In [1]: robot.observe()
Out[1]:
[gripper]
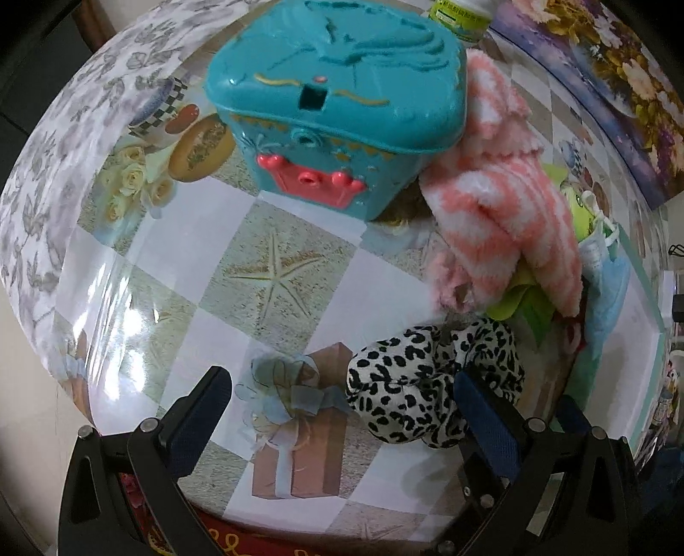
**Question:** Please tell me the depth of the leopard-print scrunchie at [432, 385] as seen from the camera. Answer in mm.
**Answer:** 101 mm

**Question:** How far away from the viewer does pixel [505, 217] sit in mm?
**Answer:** 73 mm

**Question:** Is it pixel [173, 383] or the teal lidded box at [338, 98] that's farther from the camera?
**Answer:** pixel [173, 383]

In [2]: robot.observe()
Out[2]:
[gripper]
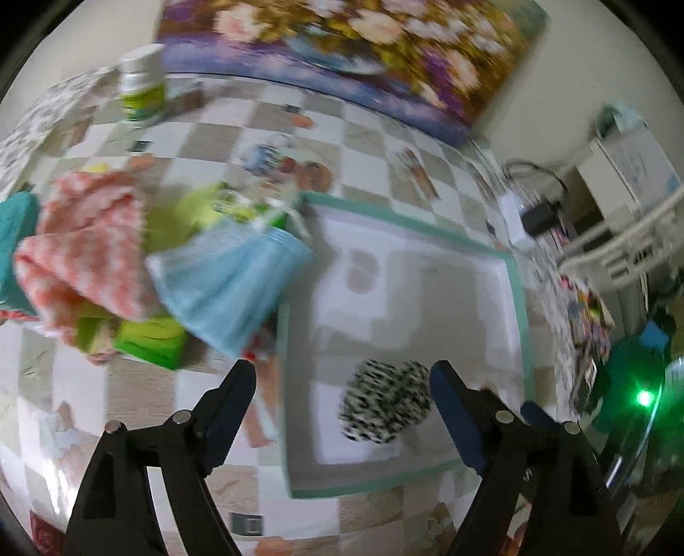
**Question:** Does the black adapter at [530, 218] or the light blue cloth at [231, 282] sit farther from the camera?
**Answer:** the black adapter

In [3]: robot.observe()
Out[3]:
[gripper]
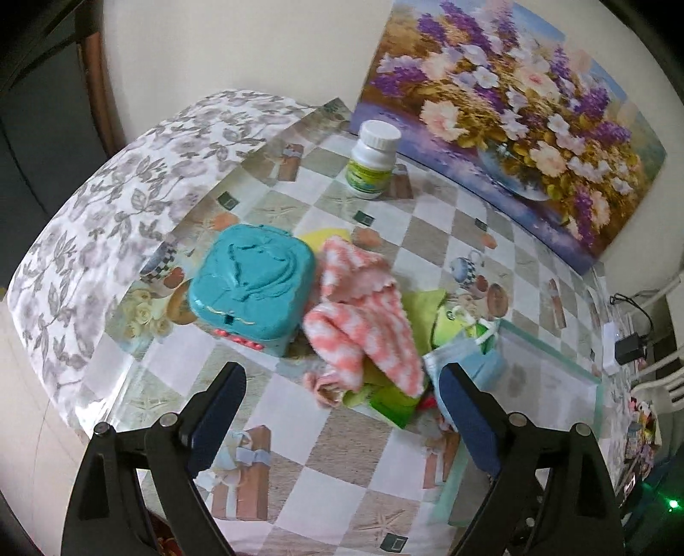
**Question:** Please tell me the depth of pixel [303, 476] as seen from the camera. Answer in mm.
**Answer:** 188 mm

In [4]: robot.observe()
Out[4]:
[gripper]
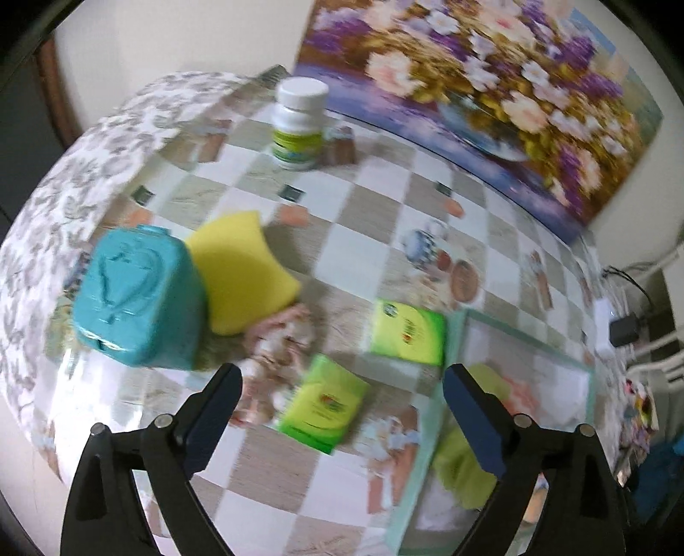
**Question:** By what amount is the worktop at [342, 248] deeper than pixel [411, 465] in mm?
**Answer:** 65 mm

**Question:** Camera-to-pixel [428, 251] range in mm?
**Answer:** 275 mm

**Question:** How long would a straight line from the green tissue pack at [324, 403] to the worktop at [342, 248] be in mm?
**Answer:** 147 mm

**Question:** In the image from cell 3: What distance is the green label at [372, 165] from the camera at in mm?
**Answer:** 294 mm

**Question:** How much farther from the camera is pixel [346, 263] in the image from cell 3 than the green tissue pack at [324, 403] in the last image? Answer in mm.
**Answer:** 35 mm

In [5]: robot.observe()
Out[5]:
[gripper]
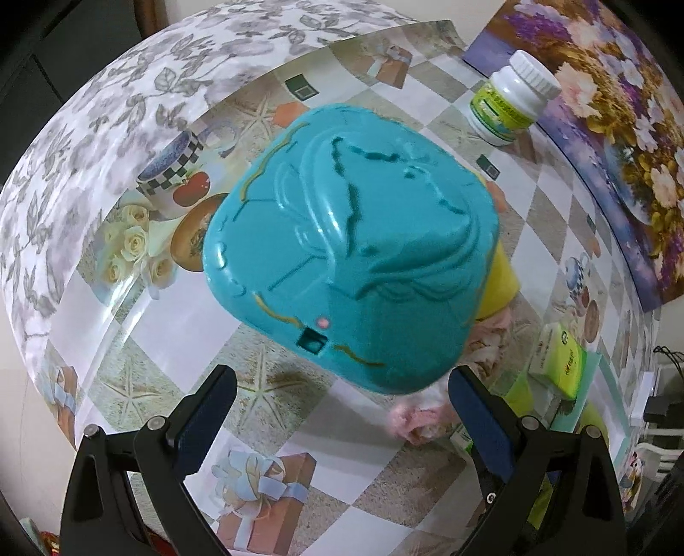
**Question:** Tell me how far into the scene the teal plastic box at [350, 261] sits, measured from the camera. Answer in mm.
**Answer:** 62 mm

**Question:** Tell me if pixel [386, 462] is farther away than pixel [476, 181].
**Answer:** yes

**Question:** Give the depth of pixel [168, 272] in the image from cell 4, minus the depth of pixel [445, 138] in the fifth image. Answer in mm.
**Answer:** -64 mm

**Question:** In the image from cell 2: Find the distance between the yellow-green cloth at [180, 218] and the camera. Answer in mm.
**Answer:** 185 mm

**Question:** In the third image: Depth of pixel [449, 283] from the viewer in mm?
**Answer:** 313 mm

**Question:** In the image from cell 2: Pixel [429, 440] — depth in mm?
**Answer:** 209 mm

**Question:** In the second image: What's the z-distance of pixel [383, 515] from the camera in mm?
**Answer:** 167 mm

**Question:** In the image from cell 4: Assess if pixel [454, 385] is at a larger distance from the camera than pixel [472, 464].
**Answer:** no

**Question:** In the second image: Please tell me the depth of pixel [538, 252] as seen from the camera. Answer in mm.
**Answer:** 430 mm

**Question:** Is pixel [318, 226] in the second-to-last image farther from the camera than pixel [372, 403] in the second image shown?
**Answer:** yes

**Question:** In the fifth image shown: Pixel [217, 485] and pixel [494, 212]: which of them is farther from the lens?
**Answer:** pixel [217, 485]

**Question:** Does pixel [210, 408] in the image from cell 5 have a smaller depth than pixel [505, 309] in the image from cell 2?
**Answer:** yes

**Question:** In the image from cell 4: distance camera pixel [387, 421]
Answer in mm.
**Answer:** 203 mm

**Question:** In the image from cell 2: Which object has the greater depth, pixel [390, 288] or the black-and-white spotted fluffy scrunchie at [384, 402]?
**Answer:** pixel [390, 288]

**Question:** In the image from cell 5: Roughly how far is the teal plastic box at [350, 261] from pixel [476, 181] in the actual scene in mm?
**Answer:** 58 mm

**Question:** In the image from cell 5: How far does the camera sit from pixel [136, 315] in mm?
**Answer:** 125 mm

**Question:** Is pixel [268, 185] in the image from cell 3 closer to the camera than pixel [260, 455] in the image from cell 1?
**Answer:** no

